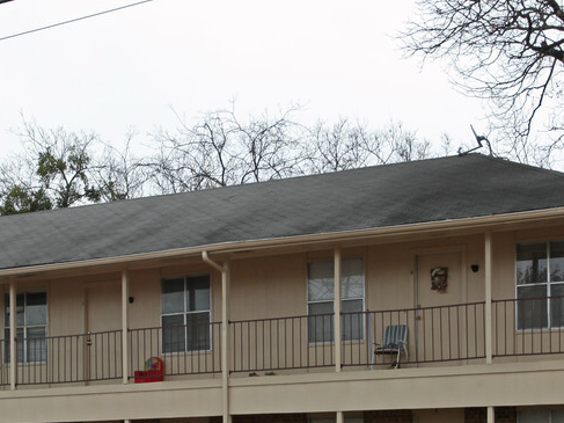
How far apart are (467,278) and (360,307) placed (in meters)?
1.92

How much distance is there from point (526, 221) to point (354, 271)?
364 cm

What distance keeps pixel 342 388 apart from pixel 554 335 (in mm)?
3385

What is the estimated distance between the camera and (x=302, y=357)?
2178cm

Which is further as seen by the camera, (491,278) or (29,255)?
(29,255)

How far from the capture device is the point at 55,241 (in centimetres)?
2557

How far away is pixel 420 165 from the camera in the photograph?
25.4m

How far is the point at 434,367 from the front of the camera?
19599mm

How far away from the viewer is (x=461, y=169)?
23.7 metres

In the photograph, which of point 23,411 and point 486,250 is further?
point 23,411

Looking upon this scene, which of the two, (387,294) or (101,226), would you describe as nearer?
(387,294)

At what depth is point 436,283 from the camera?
20.8 metres

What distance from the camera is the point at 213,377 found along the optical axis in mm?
22276

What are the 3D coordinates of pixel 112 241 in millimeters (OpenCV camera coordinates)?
(-3239, 574, 24129)

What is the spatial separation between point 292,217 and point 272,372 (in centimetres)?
276

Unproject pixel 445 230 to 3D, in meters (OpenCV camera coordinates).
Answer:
(2.50, 0.30, 19.75)

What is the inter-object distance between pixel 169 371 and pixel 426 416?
5.13 m

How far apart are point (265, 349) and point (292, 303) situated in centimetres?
94

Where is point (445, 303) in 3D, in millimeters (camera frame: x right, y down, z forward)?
(2649, 1498, 20778)

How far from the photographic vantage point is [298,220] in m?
22.0

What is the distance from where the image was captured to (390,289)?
69.8 ft
